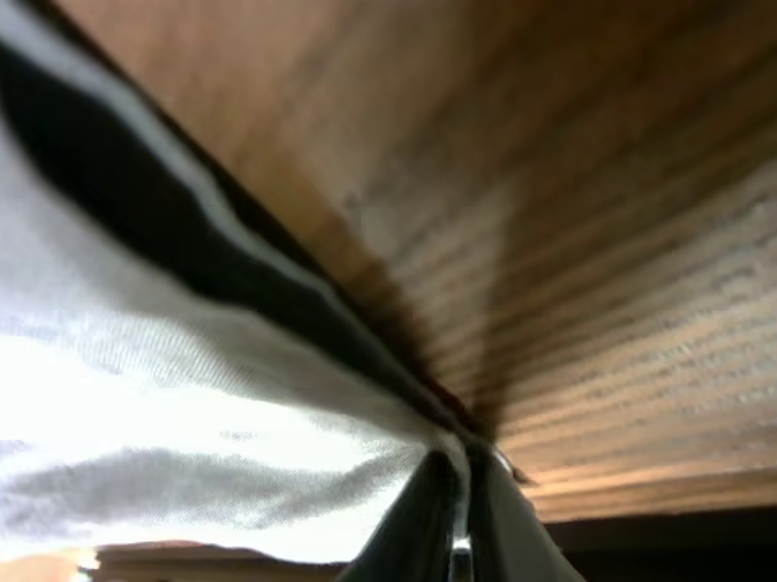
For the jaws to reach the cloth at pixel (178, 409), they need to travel 4.7 cm to the left, 1.6 cm up and 0.1 cm back.
